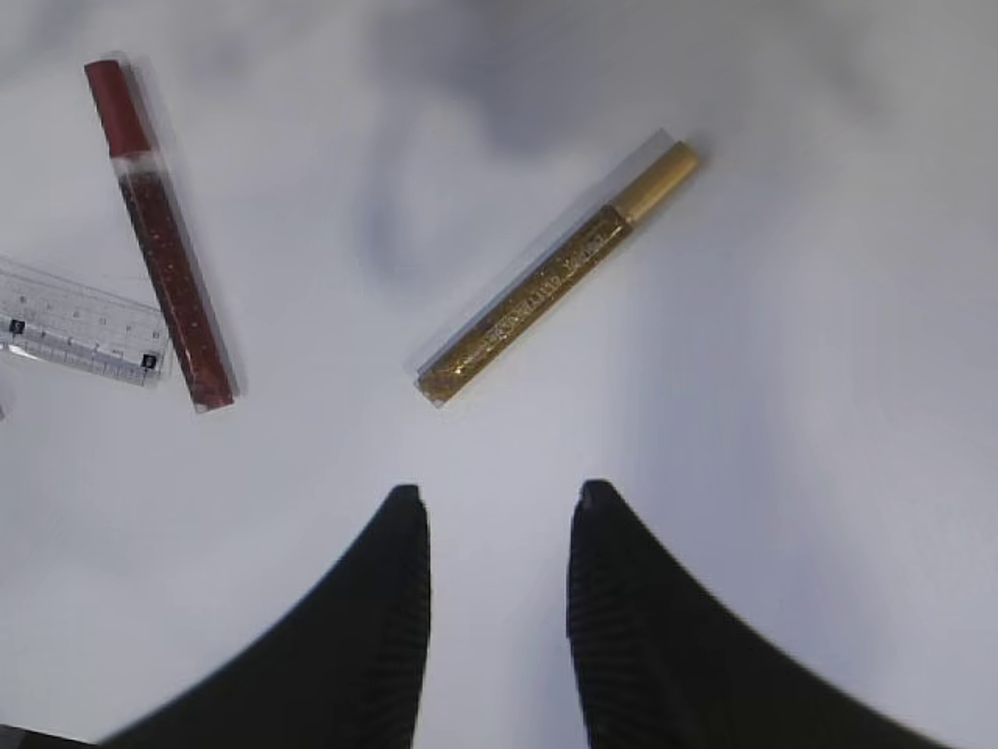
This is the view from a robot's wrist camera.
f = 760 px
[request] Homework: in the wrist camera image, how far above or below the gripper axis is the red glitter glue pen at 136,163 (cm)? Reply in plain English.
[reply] Estimate: 1.7cm up.
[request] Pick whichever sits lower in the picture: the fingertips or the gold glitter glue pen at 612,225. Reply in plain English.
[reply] In the picture, the fingertips appear lower than the gold glitter glue pen at 612,225.
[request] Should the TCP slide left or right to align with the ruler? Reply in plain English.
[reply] Confirmed: left.
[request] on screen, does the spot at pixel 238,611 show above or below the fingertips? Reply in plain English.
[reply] In the picture, the spot at pixel 238,611 is below the fingertips.
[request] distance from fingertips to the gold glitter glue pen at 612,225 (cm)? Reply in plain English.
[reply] 16.9cm from the fingertips.
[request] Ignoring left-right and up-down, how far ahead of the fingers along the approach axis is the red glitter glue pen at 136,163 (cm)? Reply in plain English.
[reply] 18.8cm along the approach axis.
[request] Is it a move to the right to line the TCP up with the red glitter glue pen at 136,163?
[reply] No
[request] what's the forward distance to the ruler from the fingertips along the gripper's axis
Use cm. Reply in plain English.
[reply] Roughly 18.0cm.
